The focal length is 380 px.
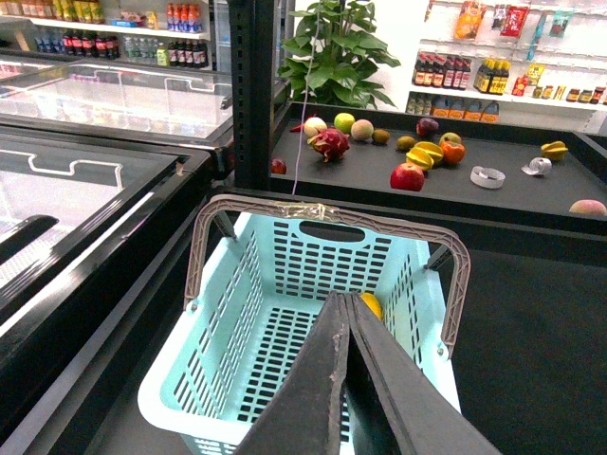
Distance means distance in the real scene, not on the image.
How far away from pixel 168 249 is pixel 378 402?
0.748 meters

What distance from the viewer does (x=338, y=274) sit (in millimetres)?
682

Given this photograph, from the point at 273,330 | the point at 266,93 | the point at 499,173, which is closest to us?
the point at 273,330

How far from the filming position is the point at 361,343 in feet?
0.251

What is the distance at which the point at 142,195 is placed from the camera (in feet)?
2.459

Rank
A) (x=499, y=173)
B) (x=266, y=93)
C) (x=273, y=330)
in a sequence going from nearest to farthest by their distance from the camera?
1. (x=273, y=330)
2. (x=266, y=93)
3. (x=499, y=173)

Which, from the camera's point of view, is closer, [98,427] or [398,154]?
[98,427]

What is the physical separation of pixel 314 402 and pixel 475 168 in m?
1.395

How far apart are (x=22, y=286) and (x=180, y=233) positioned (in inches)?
13.38

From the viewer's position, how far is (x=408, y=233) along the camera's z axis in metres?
0.393

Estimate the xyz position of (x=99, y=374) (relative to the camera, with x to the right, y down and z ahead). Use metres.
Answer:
(-0.257, 0.180, 0.473)

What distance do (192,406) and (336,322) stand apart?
0.396 meters

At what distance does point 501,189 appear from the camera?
123.6cm

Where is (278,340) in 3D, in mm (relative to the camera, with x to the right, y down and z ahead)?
(-43, 185, 648)

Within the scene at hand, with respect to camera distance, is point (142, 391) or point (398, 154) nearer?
point (142, 391)

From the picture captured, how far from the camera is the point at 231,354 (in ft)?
1.803

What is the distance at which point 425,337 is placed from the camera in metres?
0.434

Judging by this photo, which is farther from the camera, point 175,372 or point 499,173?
point 499,173

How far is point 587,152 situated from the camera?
1.432m

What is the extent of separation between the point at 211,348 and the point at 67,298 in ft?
0.655

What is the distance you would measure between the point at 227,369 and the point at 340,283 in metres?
0.254

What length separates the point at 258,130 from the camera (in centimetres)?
88.4

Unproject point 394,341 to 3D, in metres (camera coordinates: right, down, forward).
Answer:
(0.018, 0.022, 0.077)
